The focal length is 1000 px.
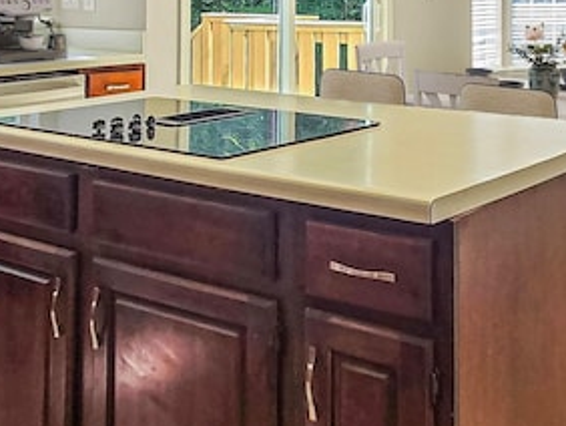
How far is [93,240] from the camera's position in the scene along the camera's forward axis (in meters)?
2.05

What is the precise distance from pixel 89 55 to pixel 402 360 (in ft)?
11.7

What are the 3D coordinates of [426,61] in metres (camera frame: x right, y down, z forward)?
(0.94, -0.99, 6.45)

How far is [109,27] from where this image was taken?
15.9 ft

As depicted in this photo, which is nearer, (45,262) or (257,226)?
(257,226)

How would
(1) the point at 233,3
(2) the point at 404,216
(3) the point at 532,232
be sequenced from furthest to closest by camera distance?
1. (1) the point at 233,3
2. (3) the point at 532,232
3. (2) the point at 404,216

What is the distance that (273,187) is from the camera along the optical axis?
1.69 metres

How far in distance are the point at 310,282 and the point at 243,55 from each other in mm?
3879

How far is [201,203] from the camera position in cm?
183

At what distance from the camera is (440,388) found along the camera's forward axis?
1.53m

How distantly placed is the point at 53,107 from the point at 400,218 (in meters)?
1.43

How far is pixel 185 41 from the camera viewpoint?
493 cm

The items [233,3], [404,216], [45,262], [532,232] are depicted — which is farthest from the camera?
[233,3]

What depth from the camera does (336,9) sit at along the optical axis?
5906mm

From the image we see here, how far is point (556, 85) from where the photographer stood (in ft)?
14.8

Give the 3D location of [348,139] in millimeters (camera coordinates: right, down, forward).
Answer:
(138, -154, 2089)

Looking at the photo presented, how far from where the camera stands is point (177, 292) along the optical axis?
189cm

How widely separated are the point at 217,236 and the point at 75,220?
0.42 metres

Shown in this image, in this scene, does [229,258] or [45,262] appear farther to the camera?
[45,262]

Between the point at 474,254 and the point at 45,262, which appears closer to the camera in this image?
the point at 474,254

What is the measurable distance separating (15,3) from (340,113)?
91.3 inches

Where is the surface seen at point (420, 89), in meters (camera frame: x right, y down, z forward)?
(0.57, -0.51, 4.10)

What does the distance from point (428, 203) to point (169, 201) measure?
60 centimetres
